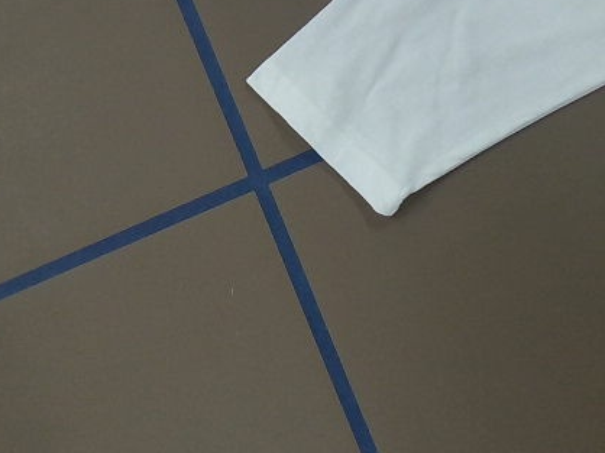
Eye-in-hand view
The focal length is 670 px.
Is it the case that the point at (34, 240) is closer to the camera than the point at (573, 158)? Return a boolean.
false
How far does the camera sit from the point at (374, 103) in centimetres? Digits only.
41.9
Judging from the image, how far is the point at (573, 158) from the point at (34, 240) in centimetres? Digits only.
35.1
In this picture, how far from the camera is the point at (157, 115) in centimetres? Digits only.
44.6
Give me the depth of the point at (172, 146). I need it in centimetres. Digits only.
44.4
